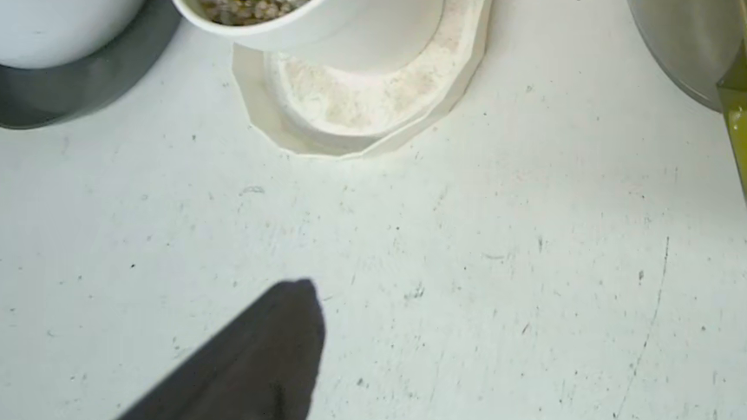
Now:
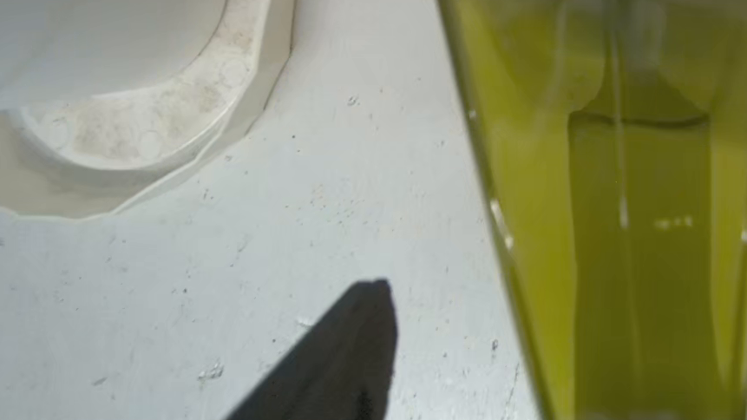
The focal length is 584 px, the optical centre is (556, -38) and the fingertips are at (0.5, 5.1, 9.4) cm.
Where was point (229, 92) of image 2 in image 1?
[440, 79]
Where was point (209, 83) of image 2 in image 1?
[426, 73]
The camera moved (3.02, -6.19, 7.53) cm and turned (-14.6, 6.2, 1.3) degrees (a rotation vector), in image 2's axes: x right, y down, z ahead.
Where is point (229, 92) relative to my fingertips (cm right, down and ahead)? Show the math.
In image 1: (440, 79)
Lens distortion: small
Corrected for the turn = (440, 79) rotated by (14.6, -6.2, -1.3) degrees = (376, -67)
Shift in y = -67 - 92 = -159 px
Pixels from centre = -67 - (-38) = -29 px
Depth = (focal length * move down - pixels from centre * move ahead) / shift = (584 * (-6.19) - (-29) * 7.53) / (-159) = (-3614.96 - (-218.37)) / (-159) = -3396.59 / (-159) = 21.4 cm
Right of the camera: about -12.2 cm
Down from the camera: about 4.5 cm
Offset = (right, down, depth) - fingertips = (-12.2, 4.5, 21.4) - (0.5, 5.1, 9.4) = (-12.7, -0.6, 12.0) cm
Is that point where the fingertips would close? no
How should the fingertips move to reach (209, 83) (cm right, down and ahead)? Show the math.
In image 1: (426, 73)
Lens distortion: small
Corrected for the turn = (426, 73) rotated by (14.6, -6.2, -1.3) degrees = (361, -73)
Shift in y = -73 - 83 = -156 px
Pixels from centre = -73 - (-38) = -35 px
Depth = (focal length * move down - pixels from centre * move ahead) / shift = (584 * (-6.19) - (-35) * 7.53) / (-156) = (-3614.96 - (-263.55)) / (-156) = -3351.41 / (-156) = 21.5 cm
Right of the camera: about -12.9 cm
Down from the camera: about 4.2 cm
Offset = (right, down, depth) - fingertips = (-12.9, 4.2, 21.5) - (0.5, 5.1, 9.4) = (-13.4, -0.9, 12.1) cm
Is that point where the fingertips would close? no
